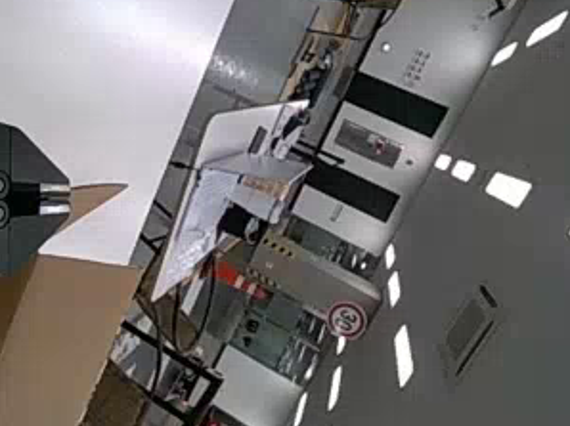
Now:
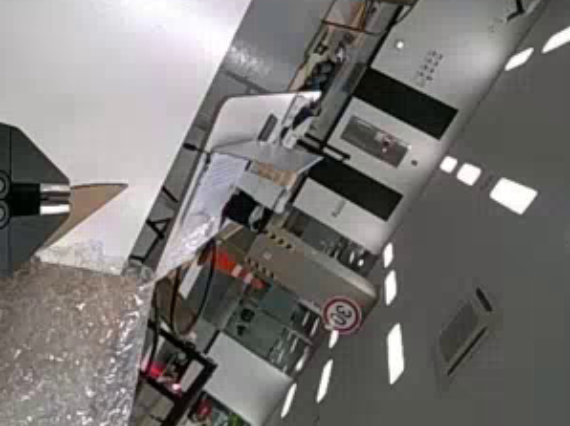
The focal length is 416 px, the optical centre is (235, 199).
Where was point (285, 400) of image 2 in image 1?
[297, 410]
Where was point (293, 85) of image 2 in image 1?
[283, 93]
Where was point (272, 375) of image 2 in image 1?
[282, 385]
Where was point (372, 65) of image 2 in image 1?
[360, 69]
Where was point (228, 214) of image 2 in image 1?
[224, 228]
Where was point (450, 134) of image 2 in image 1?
[442, 132]
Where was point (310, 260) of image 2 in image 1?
[312, 266]
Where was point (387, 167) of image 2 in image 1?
[382, 168]
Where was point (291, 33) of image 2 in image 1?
[277, 43]
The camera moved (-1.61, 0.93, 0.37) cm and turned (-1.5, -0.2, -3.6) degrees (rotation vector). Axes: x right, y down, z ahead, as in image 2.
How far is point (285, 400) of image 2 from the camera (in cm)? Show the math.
Match in image 1: (297, 410)
Lens distortion: small
With the camera's turn undone = (297, 410) rotated by (1.5, 0.2, 3.6) degrees = (285, 400)
Parallax in x = 285 - 285 = 0 px, too small to triangulate
Depth by eye ≈ 907.3 cm
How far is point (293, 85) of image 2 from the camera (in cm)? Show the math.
Match in image 1: (283, 93)
Lens distortion: small
With the camera's turn undone = (283, 93) rotated by (1.5, 0.2, 3.6) degrees = (292, 85)
Parallax in x = 292 - 293 = -1 px, too small to triangulate
Depth by eye ≈ 444.8 cm
